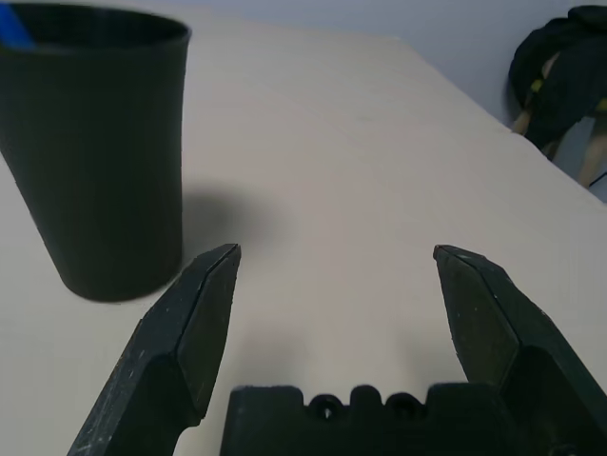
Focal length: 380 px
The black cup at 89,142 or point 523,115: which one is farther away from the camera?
Point 523,115.
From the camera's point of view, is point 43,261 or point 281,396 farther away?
Point 43,261 is further away.
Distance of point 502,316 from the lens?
The camera is 86 millimetres from point 502,316.
